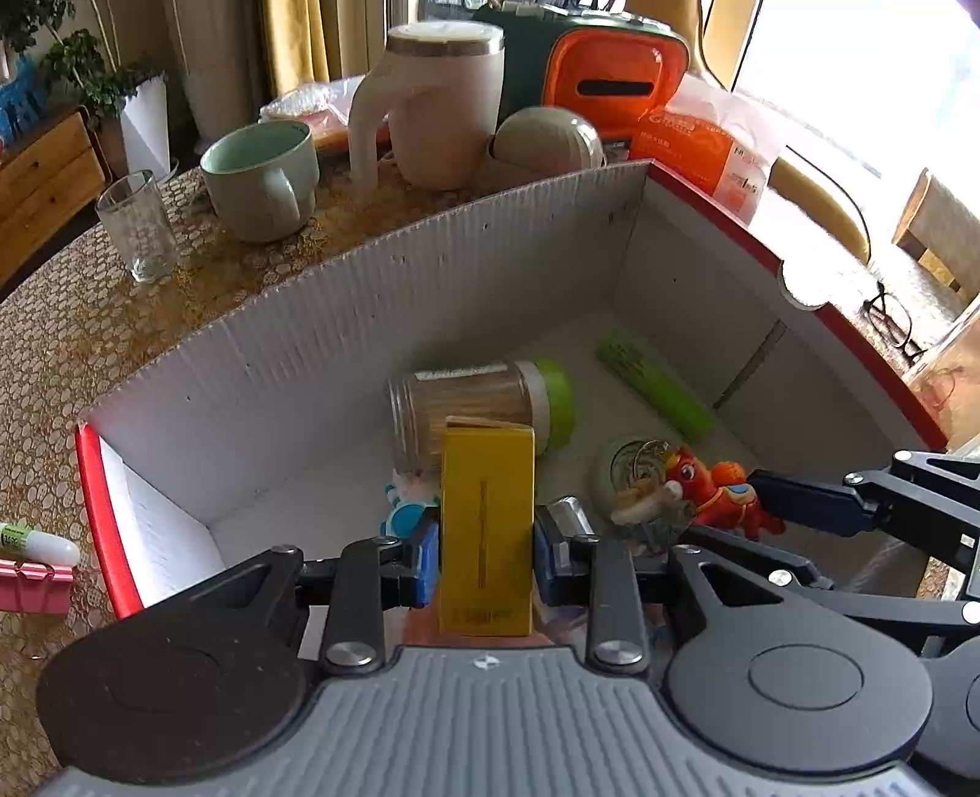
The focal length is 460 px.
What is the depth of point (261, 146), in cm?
28.2
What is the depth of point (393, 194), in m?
0.345
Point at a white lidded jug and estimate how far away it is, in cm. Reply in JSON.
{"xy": [429, 104], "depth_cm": 27.3}
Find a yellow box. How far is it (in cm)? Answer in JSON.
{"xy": [487, 521], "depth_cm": 12.9}
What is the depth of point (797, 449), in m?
0.202
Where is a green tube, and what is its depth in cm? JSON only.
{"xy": [655, 386], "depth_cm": 23.8}
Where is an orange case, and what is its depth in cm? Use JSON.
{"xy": [615, 80], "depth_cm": 33.0}
